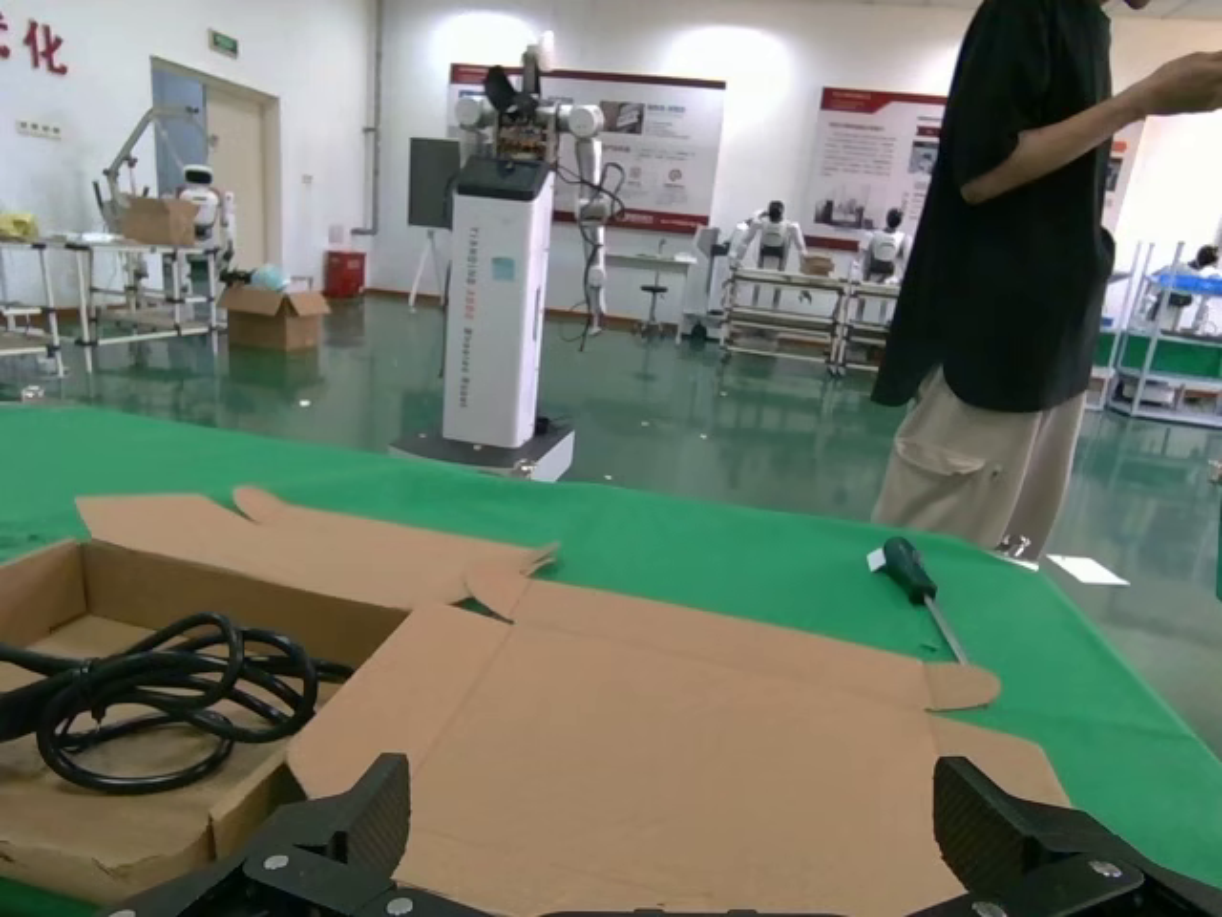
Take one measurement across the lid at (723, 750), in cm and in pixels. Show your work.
Actual span ≈ 34.7 cm
Edge pixels: (289, 750), (1041, 750)
Span in pixels = 1041 - 289 = 752 px
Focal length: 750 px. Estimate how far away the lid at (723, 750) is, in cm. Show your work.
Distance from the camera = focal length × actual span / span in pixels = 750 × 34.7 / 752 = 34.6 cm
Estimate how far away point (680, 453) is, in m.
3.580
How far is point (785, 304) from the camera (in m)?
5.962
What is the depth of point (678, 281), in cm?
624.9
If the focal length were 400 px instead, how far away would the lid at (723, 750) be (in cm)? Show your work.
Distance from the camera = focal length × actual span / span in pixels = 400 × 34.7 / 752 = 18.5 cm
